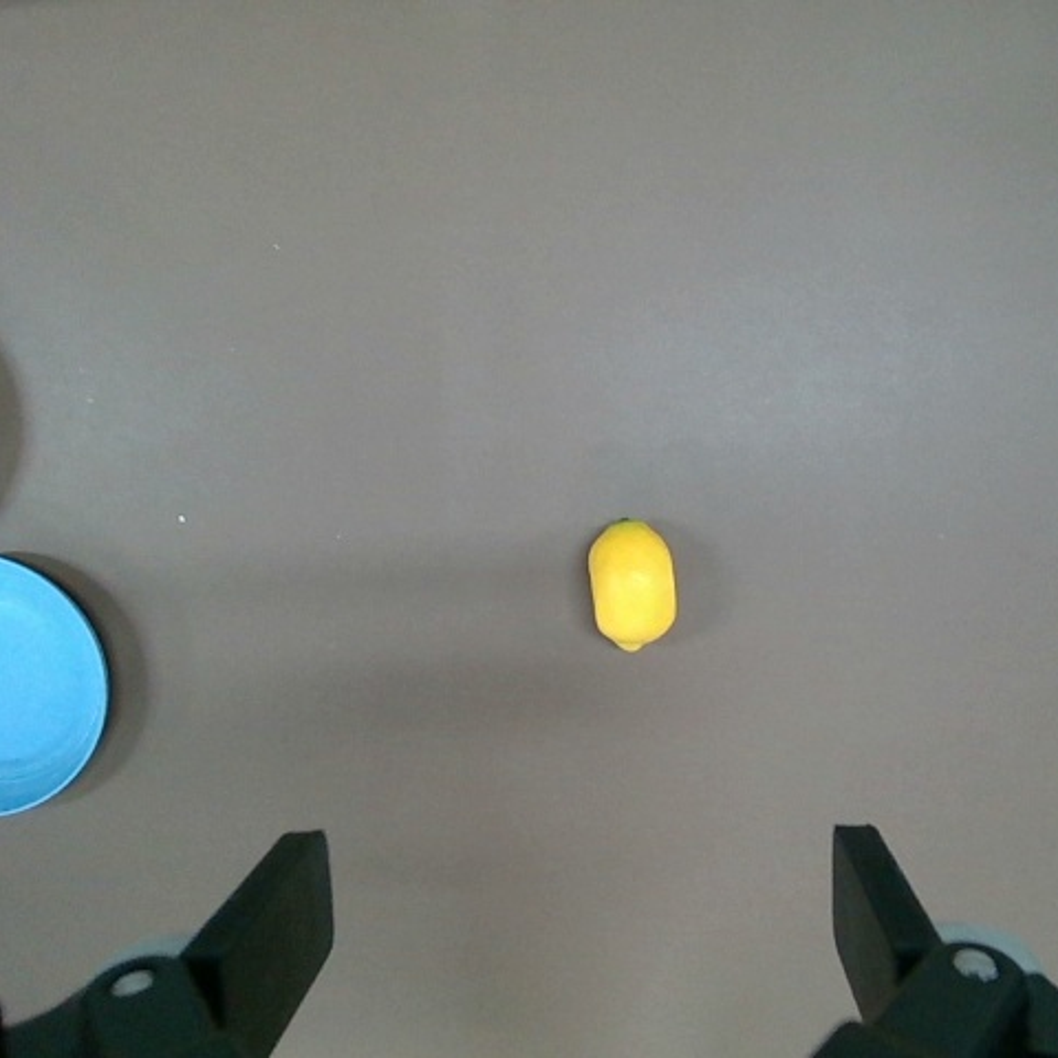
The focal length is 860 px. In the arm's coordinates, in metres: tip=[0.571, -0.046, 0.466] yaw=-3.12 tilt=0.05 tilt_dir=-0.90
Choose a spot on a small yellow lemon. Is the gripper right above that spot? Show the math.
Small yellow lemon: at (633, 583)
Going straight down, the gripper lands at: (635, 576)
Offset right in the image ≈ -0.001 m
Offset up in the image ≈ -0.005 m
Image right, in the arm's axes = (cos(yaw), sin(yaw)) = (cos(-3.12), sin(-3.12)) = (-1.000, -0.022)
Image up, in the arm's axes = (-sin(yaw), cos(yaw)) = (0.022, -1.000)
Move = offset right × image right + offset up × image up = -0.001 × (-1.000, -0.022) + (-0.005) × (0.022, -1.000) = (0.001, 0.005) m
Target = tip + move = (0.571, -0.046) + (0.001, 0.005) = (0.572, -0.041) m
Length of the move = √(0.001² + 0.005²) = 0.005 m
Lined up (within 0.02 m)? 0.005 < 0.02, so yes
